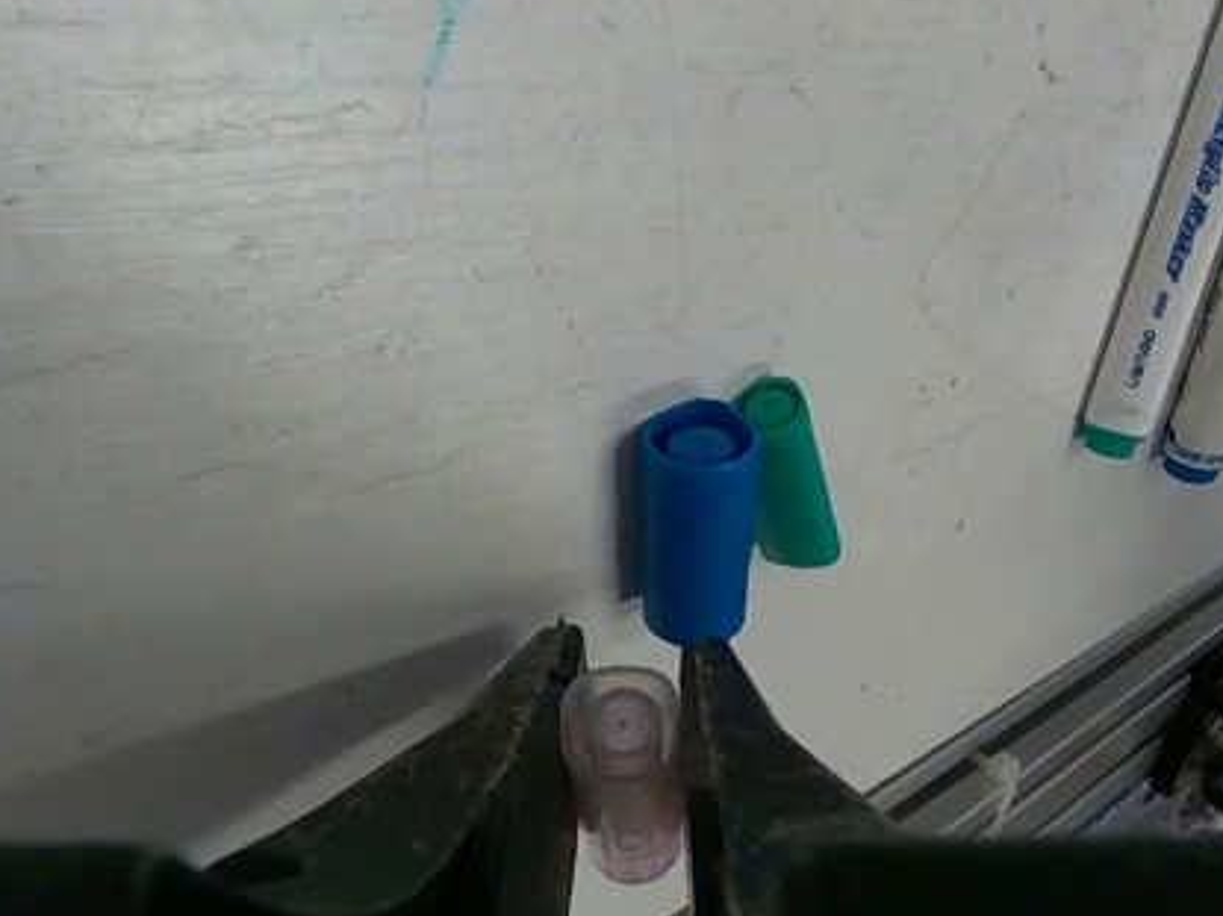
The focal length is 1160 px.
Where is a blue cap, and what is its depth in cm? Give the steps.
Position in the image: (699, 446)
Edge pixels: (645, 523), (757, 521)
Apparent size = √((757 − 645)² + (523 − 521)²) = 112 px
Actual size ≈ 1.5 cm
Distance from the camera = focal length × actual size ÷ apparent size = 1160 × 1.5 ÷ 112 = 15.5 cm
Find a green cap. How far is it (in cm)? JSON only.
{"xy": [797, 525], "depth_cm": 16.9}
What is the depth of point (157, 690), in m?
0.120
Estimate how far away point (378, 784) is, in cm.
9.4
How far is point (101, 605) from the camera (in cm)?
11.1
